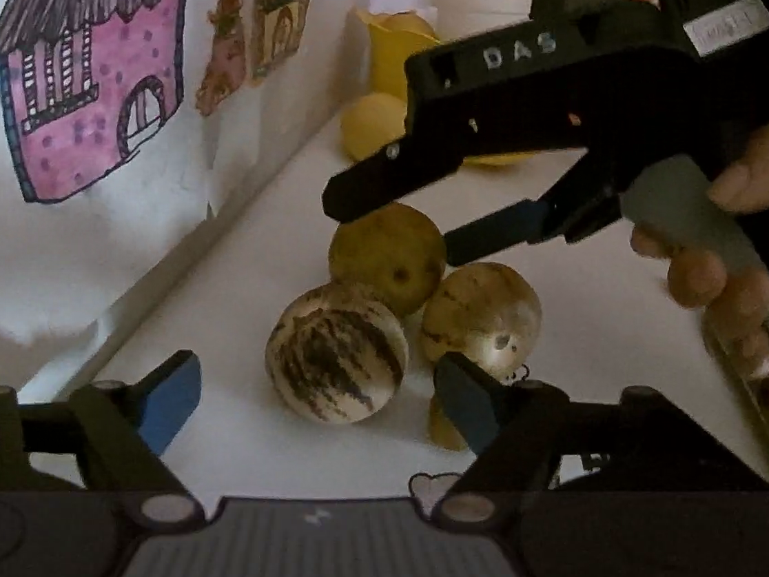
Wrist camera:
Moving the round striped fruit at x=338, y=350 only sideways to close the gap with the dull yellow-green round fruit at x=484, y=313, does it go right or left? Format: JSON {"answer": "right"}
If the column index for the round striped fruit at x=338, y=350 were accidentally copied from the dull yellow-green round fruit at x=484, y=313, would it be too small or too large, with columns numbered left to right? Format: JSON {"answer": "too large"}
